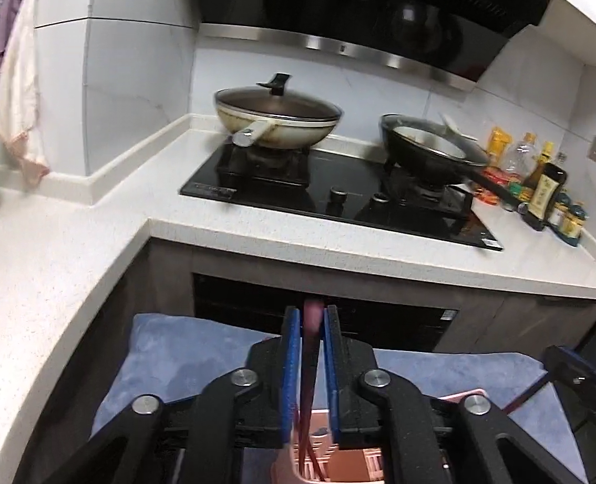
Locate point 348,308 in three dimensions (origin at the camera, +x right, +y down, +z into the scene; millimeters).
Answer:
(107, 141, 672)

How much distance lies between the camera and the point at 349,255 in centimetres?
57.8

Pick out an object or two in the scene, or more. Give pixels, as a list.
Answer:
- dark red chopstick (310, 362)

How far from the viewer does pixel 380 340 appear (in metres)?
0.730

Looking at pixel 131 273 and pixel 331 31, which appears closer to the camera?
pixel 131 273

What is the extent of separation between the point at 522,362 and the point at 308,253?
45.8 centimetres

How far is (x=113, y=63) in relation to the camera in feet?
1.623

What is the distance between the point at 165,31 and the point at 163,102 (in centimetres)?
20.6

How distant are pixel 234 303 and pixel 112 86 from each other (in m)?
0.527

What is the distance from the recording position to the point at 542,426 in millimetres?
342

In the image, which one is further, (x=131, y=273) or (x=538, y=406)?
(x=131, y=273)

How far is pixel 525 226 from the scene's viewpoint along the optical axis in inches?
34.17

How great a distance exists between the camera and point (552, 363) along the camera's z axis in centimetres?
15.2

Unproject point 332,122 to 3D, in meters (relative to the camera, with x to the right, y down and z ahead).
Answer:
(0.080, -0.277, 0.711)

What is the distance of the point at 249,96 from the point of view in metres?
0.709

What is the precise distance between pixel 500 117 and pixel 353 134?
0.566 metres

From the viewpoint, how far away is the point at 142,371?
36.2 cm

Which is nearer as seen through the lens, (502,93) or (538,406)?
(538,406)
